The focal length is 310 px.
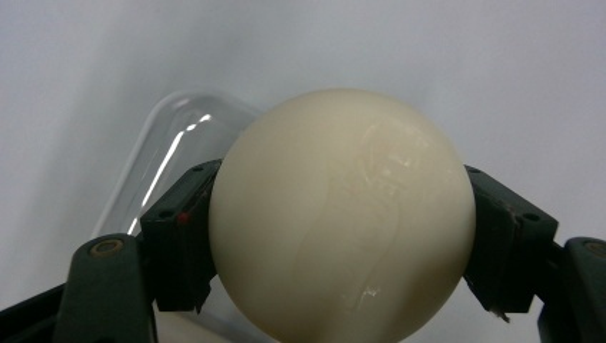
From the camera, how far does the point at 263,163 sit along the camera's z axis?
0.072 metres

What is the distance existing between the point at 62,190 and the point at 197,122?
7.2cm

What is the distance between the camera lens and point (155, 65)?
0.138 m

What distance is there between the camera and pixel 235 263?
0.075 metres

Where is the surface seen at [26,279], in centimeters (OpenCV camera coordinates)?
(-13.3, 5.2, 14.8)

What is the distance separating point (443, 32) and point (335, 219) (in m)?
0.112

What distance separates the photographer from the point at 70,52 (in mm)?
137

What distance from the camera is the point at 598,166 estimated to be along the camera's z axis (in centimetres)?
14.1

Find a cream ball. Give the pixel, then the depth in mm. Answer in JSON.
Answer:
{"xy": [342, 215], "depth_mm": 69}

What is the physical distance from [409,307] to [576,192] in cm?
12.5

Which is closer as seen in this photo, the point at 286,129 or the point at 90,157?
the point at 286,129

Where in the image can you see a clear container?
(172,150)

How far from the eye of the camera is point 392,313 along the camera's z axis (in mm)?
72

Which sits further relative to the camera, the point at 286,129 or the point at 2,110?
the point at 2,110

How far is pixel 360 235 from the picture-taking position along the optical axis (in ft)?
0.227

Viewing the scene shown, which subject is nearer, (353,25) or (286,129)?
(286,129)

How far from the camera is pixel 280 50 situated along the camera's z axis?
0.449 feet

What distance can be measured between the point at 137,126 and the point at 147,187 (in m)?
0.028

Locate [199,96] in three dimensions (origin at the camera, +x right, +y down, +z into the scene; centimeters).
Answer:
(-4.7, -3.4, 13.9)
